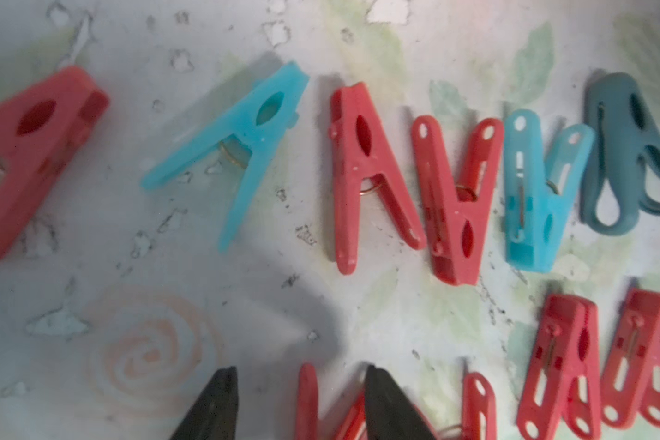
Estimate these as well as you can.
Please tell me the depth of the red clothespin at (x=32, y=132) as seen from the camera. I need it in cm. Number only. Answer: 8.1
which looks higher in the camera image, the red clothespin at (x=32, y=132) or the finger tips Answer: the red clothespin at (x=32, y=132)
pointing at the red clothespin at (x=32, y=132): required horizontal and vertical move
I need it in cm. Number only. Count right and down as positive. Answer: -7.1, -6.5
